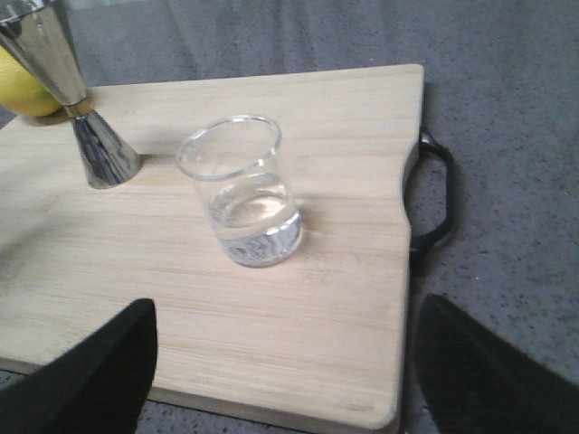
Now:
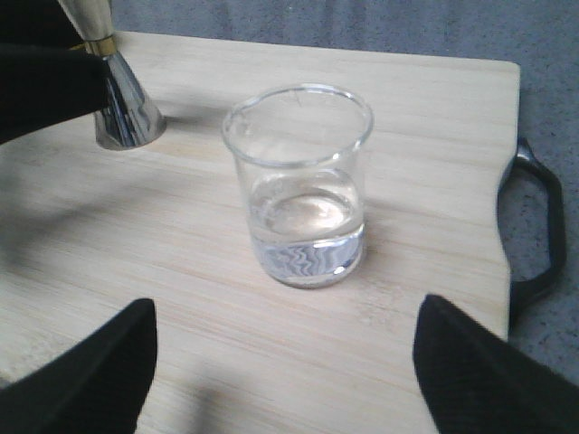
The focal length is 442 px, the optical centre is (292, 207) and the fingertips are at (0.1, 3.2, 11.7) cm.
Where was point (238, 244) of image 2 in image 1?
[210, 244]
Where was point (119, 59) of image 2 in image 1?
[95, 115]
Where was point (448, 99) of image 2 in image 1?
[366, 103]
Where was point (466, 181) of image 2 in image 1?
[379, 167]
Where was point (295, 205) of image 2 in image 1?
[248, 206]
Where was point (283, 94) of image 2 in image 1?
[219, 126]
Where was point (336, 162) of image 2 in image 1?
[262, 168]
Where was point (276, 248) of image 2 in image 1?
[236, 241]
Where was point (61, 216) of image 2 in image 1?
[72, 247]
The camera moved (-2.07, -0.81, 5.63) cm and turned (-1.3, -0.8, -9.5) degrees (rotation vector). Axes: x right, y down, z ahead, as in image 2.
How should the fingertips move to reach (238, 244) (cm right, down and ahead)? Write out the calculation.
Same point in image 1: (210, 244)
Lens distortion: small
Corrected for the turn = (210, 244) rotated by (1.3, 0.8, 9.5) degrees = (212, 220)
Disparity in x = 212 − 238 = -26 px
Pixels from centre = 212 − 292 = -80 px
Depth = (focal length × move right − pixels from centre × move ahead) ÷ disparity = (442 × (-2.07) − (-80) × 5.63) ÷ (-26) = (-914.94 − (-450.4)) ÷ (-26) = -464.54 ÷ (-26) = 17.9 cm
Right of the camera = (x − centre x) × depth ÷ focal length = (238 − 292) × 17.9 ÷ 442 = -2.2 cm
Down from the camera = (y − centre y) × depth ÷ focal length = (244 − 207) × 17.9 ÷ 442 = 1.5 cm
From the fingertips = (right, down, depth) − fingertips = (-2.2, 1.5, 17.9) − (0.1, 3.2, 11.7) = (-2.3, -1.7, 6.2) cm
Between the fingers? no
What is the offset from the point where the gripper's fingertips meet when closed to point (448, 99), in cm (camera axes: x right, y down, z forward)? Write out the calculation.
Same point in image 1: (366, 103)
Lens distortion: small
Corrected for the turn = (366, 103) rotated by (1.3, 0.8, 9.5) degrees = (390, 106)
Disparity in x = 390 − 448 = -58 px
Pixels from centre = 390 − 292 = 98 px
Depth = (focal length × move right − pixels from centre × move ahead) ÷ disparity = (442 × (-2.07) − 98 × 5.63) ÷ (-58) = (-914.94 − 551.74) ÷ (-58) = -1466.68 ÷ (-58) = 25.3 cm
Right of the camera = (x − centre x) × depth ÷ focal length = (448 − 292) × 25.3 ÷ 442 = 8.9 cm
Down from the camera = (y − centre y) × depth ÷ focal length = (99 − 207) × 25.3 ÷ 442 = -6.2 cm
From the fingertips = (right, down, depth) − fingertips = (8.9, -6.2, 25.3) − (0.1, 3.2, 11.7) = (8.8, -9.4, 13.6) cm
Between the fingers? no
